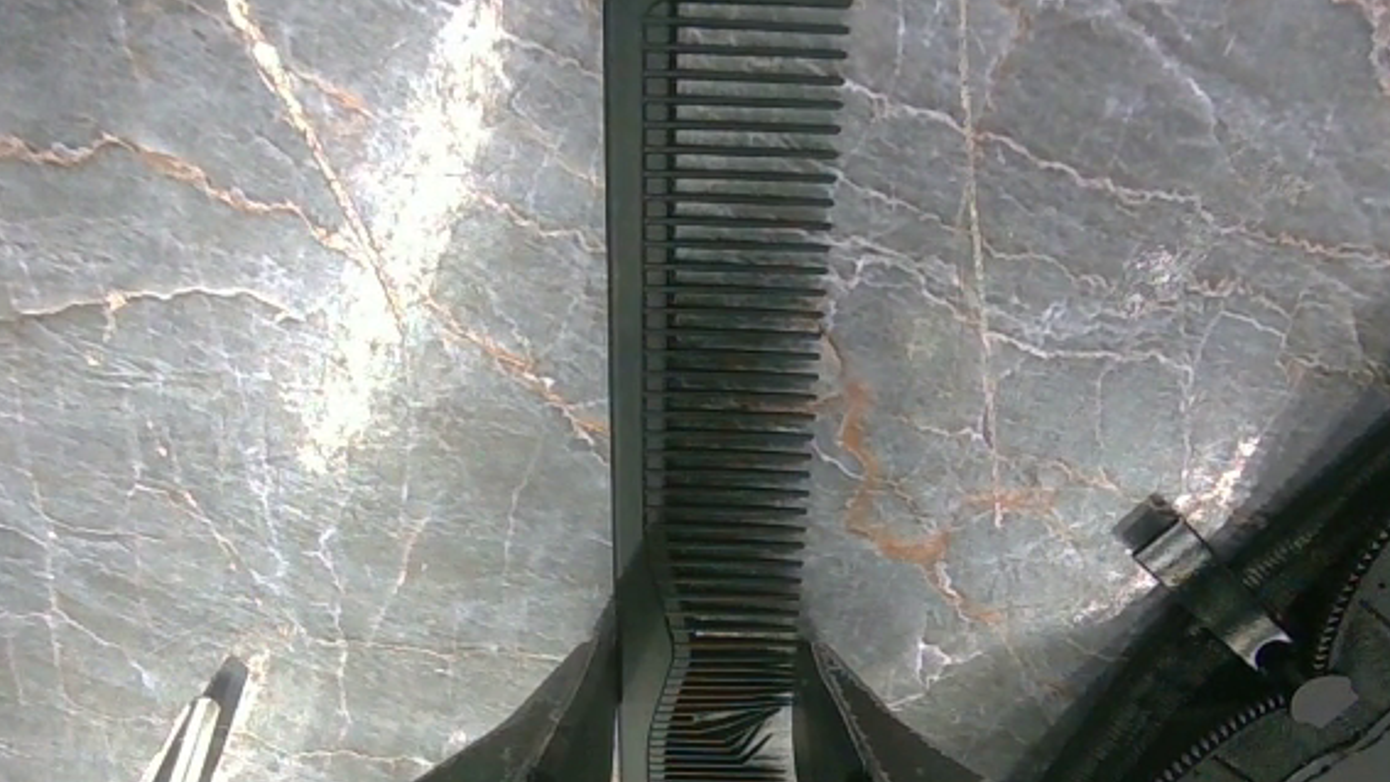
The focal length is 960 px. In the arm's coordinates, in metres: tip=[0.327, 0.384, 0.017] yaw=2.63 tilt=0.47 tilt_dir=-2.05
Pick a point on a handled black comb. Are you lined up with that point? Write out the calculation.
Handled black comb: pixel (724, 82)
Going straight down, the gripper lands at: (704, 659)
Gap right in the picture ≈ 0.003 m
Gap up in the picture ≈ 0.082 m
Picture right, in the arm's axes = (cos(yaw), sin(yaw)) = (cos(2.63), sin(2.63)) = (-0.872, 0.490)
Picture up, in the arm's axes = (-sin(yaw), cos(yaw)) = (-0.490, -0.872)
Move = gap right × picture right + gap up × picture up = 0.003 × (-0.872, 0.490) + 0.082 × (-0.490, -0.872) = (-0.043, -0.070) m
Goal = tip + move = (0.327, 0.384) + (-0.043, -0.070) = (0.284, 0.314) m
Length of the move = √((-0.043)² + (-0.070)²) = 0.082 m
Lined up (within 0.02 m)? 0.082 ≥ 0.02, so no
